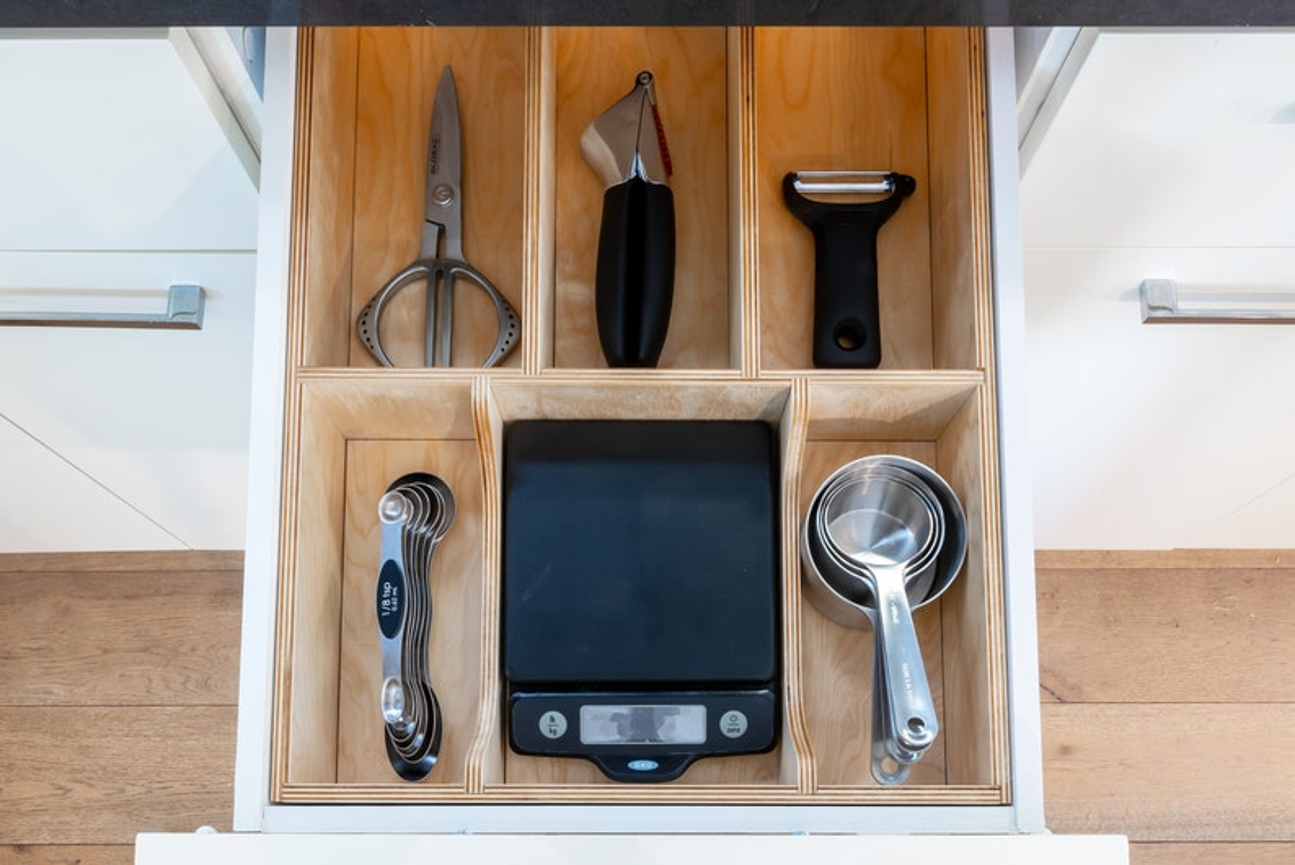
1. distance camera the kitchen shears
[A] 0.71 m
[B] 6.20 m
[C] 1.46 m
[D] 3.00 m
C
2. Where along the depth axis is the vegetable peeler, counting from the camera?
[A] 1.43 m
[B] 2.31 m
A
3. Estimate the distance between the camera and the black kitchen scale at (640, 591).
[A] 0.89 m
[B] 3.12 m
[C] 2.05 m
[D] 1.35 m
D
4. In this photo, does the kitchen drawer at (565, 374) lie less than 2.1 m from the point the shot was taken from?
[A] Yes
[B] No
A
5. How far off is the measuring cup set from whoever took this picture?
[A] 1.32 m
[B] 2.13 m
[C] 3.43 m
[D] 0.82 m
A
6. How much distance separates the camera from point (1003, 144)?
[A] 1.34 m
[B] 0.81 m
A
